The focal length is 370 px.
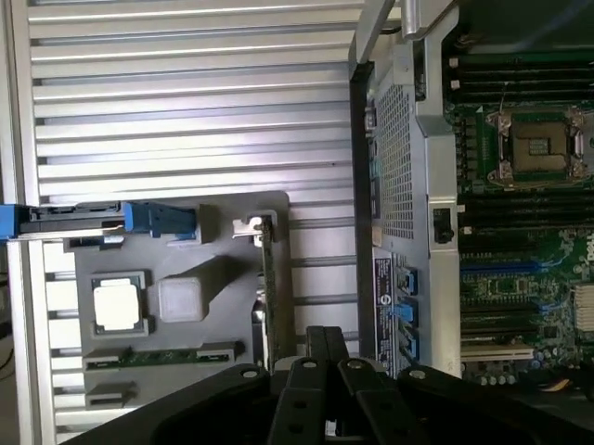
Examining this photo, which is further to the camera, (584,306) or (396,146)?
(584,306)

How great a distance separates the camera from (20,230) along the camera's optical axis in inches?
8.45

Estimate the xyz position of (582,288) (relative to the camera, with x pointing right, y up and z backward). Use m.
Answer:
(0.272, -0.059, -0.344)

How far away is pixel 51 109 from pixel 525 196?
482 millimetres

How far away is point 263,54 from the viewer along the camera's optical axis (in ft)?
1.210

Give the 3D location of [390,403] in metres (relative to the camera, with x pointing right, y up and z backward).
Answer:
(0.021, -0.040, -0.082)

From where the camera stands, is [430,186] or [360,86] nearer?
[430,186]

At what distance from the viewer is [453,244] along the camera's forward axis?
0.203 metres

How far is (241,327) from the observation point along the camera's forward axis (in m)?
0.365

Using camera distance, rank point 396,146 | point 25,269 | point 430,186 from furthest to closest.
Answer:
1. point 25,269
2. point 396,146
3. point 430,186

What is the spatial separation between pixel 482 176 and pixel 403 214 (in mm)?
151

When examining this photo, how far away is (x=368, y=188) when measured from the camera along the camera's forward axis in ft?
1.162

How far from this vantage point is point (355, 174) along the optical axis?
13.98 inches

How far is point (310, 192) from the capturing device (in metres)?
0.373

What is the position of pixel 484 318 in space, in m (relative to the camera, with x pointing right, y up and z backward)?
(0.182, -0.089, -0.352)

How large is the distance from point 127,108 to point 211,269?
210 millimetres

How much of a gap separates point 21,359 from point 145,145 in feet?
0.839

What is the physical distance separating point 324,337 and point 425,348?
0.107 meters

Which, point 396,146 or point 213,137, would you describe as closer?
point 396,146

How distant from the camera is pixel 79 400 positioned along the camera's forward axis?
37.6 centimetres

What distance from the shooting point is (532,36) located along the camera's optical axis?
323mm

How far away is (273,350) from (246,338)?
6.8cm

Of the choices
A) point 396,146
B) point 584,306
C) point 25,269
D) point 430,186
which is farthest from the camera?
point 25,269
